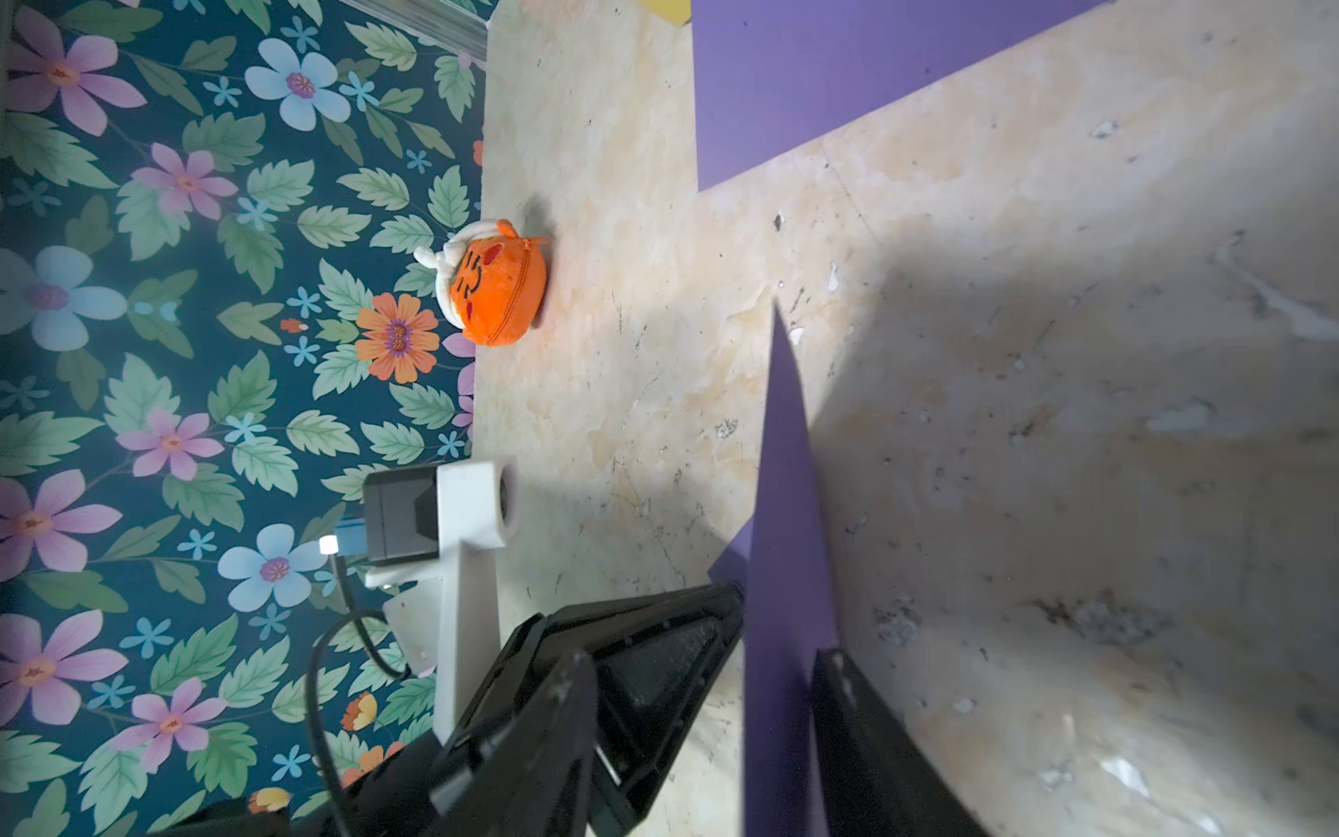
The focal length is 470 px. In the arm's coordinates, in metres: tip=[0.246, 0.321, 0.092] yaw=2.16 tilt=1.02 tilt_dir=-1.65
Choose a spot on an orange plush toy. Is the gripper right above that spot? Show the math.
Orange plush toy: at (490, 268)
Going straight down, the gripper lands at: (905, 600)
Error right in the picture ≈ -0.286 m
Error up in the picture ≈ 0.172 m
Picture right, in the arm's axes = (cos(yaw), sin(yaw)) = (cos(2.16), sin(2.16)) = (-0.556, 0.831)
Picture up, in the arm's axes = (-sin(yaw), cos(yaw)) = (-0.831, -0.556)
Move = error right · picture right + error up · picture up = -0.286 · (-0.556, 0.831) + 0.172 · (-0.831, -0.556) = (0.016, -0.333) m
Target = tip + move = (0.246, 0.321) + (0.016, -0.333) = (0.262, -0.012) m
Distance to move = √(0.016² + (-0.333)²) = 0.333 m
Lined up (within 0.02 m)? 0.333 ≥ 0.02, so no
